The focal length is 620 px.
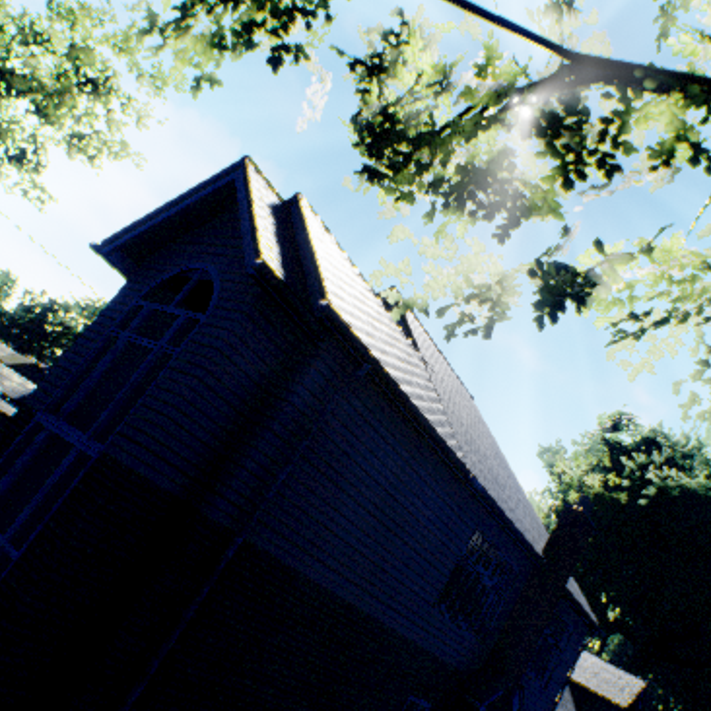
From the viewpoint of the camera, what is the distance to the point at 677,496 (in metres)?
43.2

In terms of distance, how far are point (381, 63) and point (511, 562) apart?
12594 mm

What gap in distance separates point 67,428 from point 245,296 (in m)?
3.46

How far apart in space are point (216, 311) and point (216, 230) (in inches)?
96.2

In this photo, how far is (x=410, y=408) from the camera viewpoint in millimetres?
10632

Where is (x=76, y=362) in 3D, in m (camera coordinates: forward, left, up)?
(11.34, 4.74, -0.19)

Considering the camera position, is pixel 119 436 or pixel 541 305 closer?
pixel 541 305

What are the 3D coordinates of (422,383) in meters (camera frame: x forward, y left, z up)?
(13.06, -1.46, -0.64)

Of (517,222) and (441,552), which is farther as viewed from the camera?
(441,552)

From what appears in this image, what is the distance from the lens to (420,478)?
11.8 meters

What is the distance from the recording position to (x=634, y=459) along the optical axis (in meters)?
51.3

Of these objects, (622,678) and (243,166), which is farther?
(622,678)

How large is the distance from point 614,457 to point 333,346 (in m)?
51.9

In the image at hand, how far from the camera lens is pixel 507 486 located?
16.8m

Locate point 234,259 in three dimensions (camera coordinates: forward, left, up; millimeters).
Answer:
(10576, 1908, 1501)

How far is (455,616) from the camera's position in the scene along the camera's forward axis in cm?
2763

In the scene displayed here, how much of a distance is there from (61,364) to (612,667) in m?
24.0

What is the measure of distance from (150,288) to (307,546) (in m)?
5.34

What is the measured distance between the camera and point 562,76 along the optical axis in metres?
3.43

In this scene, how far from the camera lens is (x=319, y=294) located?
31.5ft

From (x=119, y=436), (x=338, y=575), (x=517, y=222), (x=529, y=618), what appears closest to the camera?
(x=517, y=222)

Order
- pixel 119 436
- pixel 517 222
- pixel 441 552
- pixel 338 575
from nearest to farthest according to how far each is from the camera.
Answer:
1. pixel 517 222
2. pixel 119 436
3. pixel 338 575
4. pixel 441 552

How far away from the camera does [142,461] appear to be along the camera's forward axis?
8587 millimetres
